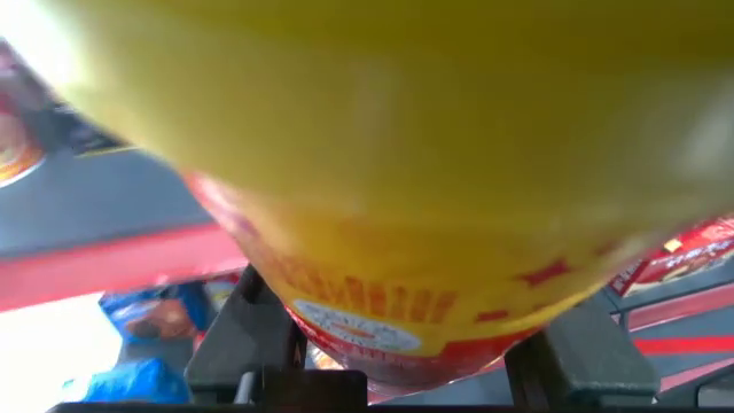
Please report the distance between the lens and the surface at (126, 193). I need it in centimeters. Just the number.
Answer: 30.7
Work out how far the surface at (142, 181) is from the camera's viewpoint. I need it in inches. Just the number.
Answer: 12.4
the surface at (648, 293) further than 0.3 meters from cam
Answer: yes
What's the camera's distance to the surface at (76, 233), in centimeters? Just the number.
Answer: 27.7
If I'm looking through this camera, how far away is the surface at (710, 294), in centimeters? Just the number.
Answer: 75.6
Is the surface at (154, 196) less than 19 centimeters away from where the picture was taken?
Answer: no
